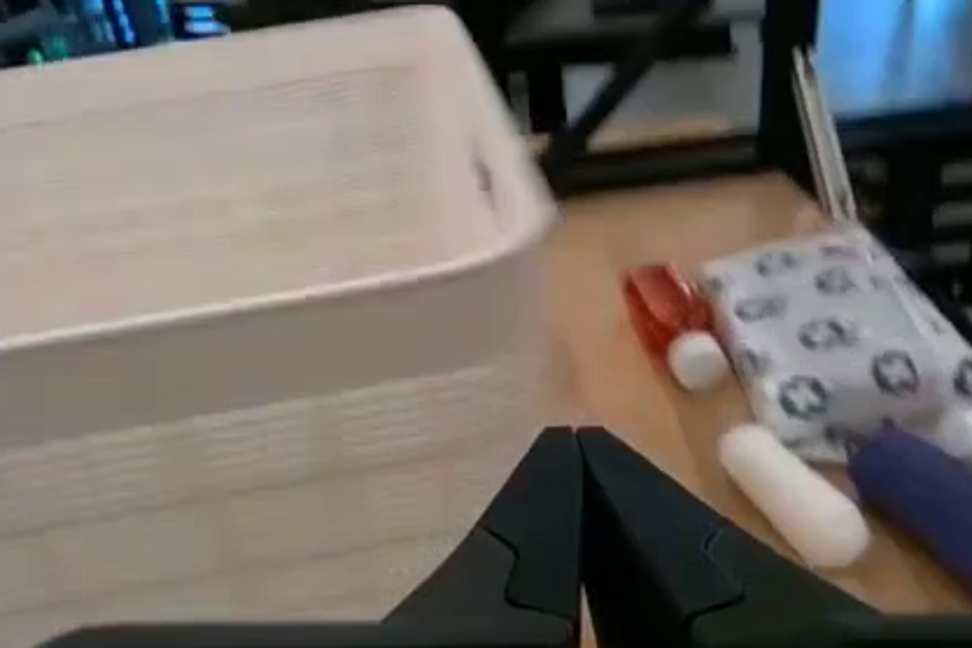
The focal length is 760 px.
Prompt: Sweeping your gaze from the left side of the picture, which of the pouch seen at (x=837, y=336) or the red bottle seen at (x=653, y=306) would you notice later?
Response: the pouch

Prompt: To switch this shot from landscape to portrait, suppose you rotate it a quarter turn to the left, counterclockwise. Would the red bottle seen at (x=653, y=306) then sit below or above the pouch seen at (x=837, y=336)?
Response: below

